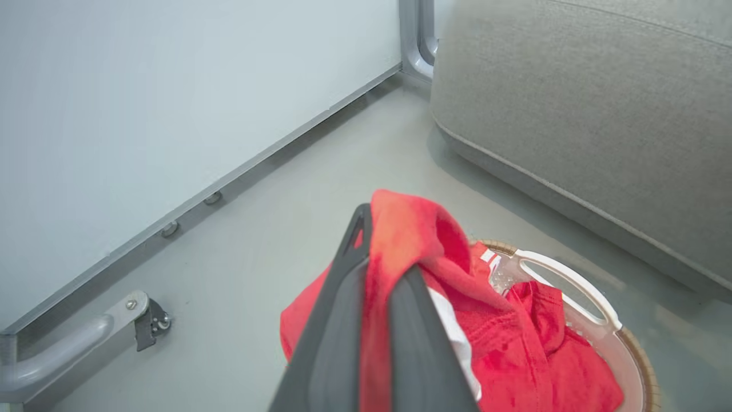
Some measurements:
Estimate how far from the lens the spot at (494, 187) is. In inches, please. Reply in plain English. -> In camera coordinates, the spot at (494, 187) has a depth of 21.3 in.
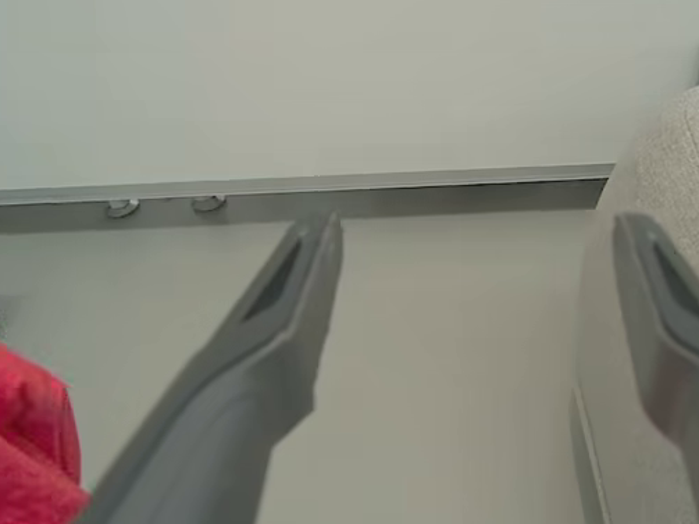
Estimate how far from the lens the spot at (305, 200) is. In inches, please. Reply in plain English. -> In camera coordinates, the spot at (305, 200) has a depth of 33.1 in.
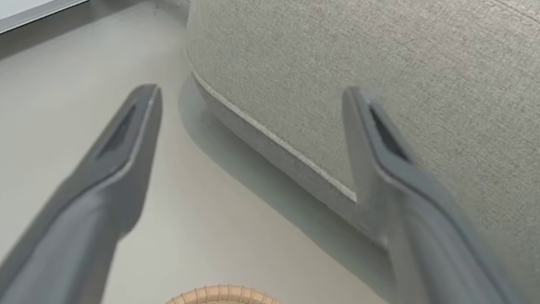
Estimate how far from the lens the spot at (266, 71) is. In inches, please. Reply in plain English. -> In camera coordinates, the spot at (266, 71) has a depth of 16.3 in.
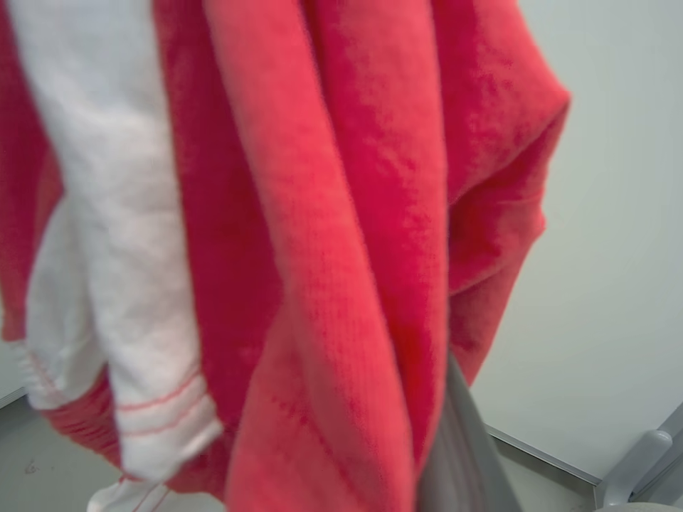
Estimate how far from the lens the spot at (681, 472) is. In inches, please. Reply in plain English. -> In camera coordinates, the spot at (681, 472) has a depth of 19.1 in.
